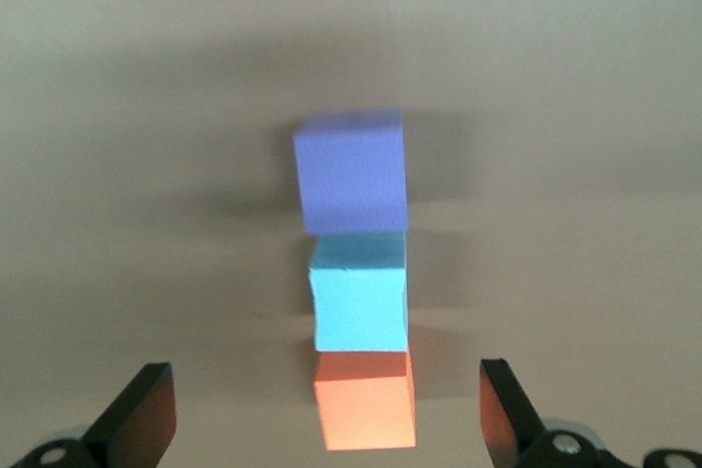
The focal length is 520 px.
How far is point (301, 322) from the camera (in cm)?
39.5
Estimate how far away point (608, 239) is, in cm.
35.4
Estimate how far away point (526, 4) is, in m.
0.31
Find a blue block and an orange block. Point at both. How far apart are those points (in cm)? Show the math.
Blue block: pixel (351, 161), depth ≈ 28.3 cm
Orange block: pixel (365, 389), depth ≈ 34.1 cm
Offset across the image ≈ 14.8 cm
Depth offset = 34.1 − 28.3 = 5.8 cm
Distance = √(offset across the image² + depth offset²) = √(14.8² + 5.8²) = 15.9 cm
